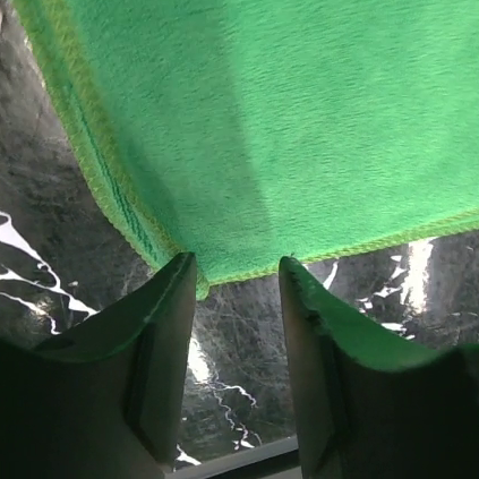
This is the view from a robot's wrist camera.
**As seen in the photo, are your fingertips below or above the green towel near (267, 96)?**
Below.

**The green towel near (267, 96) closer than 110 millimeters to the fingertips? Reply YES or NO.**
YES.

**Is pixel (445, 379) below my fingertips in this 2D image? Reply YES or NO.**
YES.

